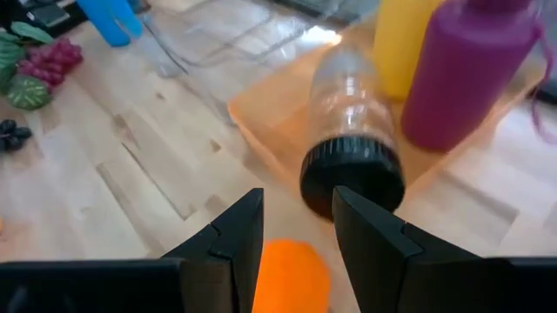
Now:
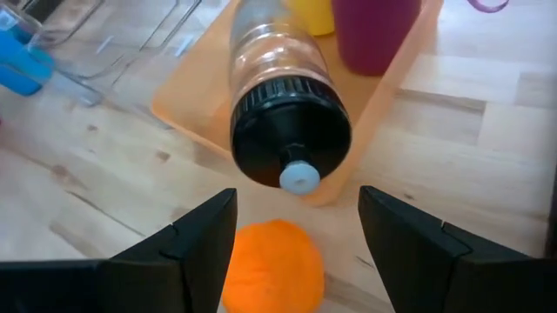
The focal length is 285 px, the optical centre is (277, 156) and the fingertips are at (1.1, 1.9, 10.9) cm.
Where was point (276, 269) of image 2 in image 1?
[296, 289]
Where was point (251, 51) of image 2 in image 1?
[338, 103]
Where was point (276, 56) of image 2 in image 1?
[357, 116]
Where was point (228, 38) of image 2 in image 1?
[313, 71]
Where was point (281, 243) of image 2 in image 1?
[305, 266]
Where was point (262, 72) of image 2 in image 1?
[344, 127]
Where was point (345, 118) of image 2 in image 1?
[402, 185]
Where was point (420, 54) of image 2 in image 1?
[472, 148]
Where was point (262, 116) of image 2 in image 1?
[337, 163]
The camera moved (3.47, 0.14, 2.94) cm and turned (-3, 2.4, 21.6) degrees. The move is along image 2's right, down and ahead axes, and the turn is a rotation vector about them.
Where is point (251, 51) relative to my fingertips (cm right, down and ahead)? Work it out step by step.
Match in image 1: (338, 103)
Lens distortion: small
With the camera's turn undone = (338, 103) rotated by (3, -2.4, -21.6) degrees = (300, 71)
Disparity in x = 300 − 251 = 49 px
Pixels from centre = 300 − 277 = 23 px
Depth = (focal length × move right − pixels from centre × move ahead) / disparity = (285 × 3.47 − 23 × 2.94) / 49 = (988.95 − 67.62) / 49 = 921.33 / 49 = 18.8 cm
Right of the camera = (x − centre x) × depth / focal length = (251 − 277) × 18.8 / 285 = -1.7 cm
Down from the camera = (y − centre y) × depth / focal length = (51 − 156) × 18.8 / 285 = -6.9 cm
From the fingertips = (right, down, depth) − fingertips = (-1.7, -6.9, 18.8) − (1.1, 1.9, 10.9) = (-2.8, -8.8, 7.9) cm
Between the fingers? no
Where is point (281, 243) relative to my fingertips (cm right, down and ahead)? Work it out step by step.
Match in image 1: (305, 266)
Lens distortion: small
With the camera's turn undone = (305, 266) rotated by (3, -2.4, -21.6) degrees = (328, 234)
Disparity in x = 328 − 281 = 47 px
Pixels from centre = 328 − 277 = 51 px
Depth = (focal length × move right − pixels from centre × move ahead) / disparity = (285 × 3.47 − 51 × 2.94) / 47 = (988.95 − 149.94) / 47 = 839.01 / 47 = 17.9 cm
Right of the camera = (x − centre x) × depth / focal length = (281 − 277) × 17.9 / 285 = 0.3 cm
Down from the camera = (y − centre y) × depth / focal length = (243 − 156) × 17.9 / 285 = 5.5 cm
From the fingertips = (right, down, depth) − fingertips = (0.3, 5.5, 17.9) − (1.1, 1.9, 10.9) = (-0.8, 3.6, 7.0) cm
Between the fingers? no
